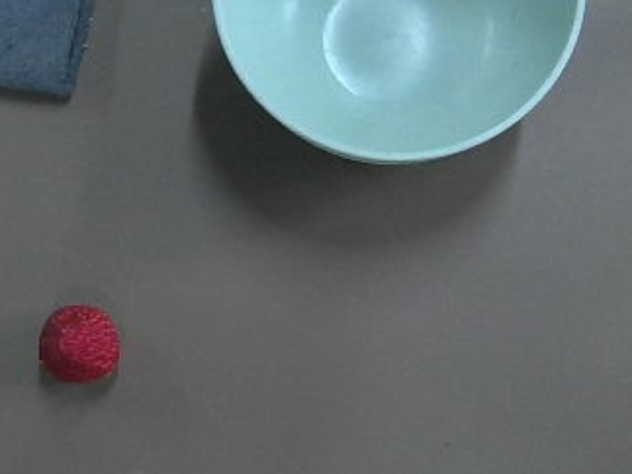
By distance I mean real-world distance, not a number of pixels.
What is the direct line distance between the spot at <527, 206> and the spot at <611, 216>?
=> about 0.03 m
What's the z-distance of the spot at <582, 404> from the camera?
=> about 0.36 m
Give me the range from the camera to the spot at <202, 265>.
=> about 0.37 m
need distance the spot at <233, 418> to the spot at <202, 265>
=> about 0.06 m
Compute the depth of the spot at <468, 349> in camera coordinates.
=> about 0.37 m
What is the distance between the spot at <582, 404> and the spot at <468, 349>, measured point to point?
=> about 0.05 m
